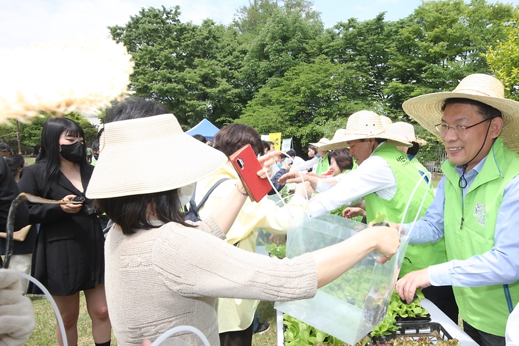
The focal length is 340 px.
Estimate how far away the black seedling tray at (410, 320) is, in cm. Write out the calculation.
Edge pixels: (395, 321), (430, 317)
Real size ≈ 18.3 cm
Size in the image = √((430 − 395)² + (321 − 317)²) = 35 px
Depth = focal length × real size ÷ size in the image = 340 × 18.3 ÷ 35 = 177.8 cm
